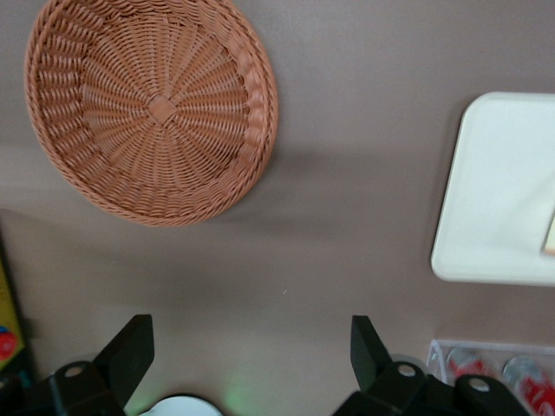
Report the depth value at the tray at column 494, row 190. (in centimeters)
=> 46.3 cm
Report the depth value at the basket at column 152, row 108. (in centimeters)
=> 42.8 cm
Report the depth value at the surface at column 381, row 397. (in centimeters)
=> 8.9 cm
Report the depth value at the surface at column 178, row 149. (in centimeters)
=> 44.5 cm
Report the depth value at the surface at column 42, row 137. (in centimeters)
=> 40.5 cm
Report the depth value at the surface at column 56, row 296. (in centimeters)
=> 55.8 cm
